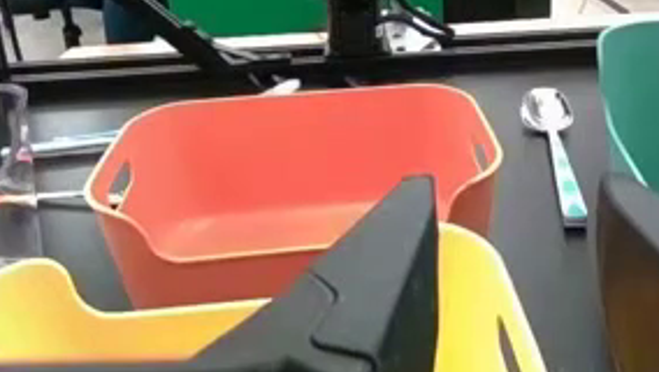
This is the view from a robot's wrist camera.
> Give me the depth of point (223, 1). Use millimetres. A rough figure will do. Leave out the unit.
2026
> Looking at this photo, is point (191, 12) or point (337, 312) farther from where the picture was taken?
point (191, 12)
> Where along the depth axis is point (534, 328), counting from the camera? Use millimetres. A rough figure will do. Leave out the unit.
365
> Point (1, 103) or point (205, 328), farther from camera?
point (1, 103)
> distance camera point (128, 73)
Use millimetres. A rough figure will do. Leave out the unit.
808
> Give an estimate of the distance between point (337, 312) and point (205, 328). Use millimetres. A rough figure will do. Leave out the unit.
272
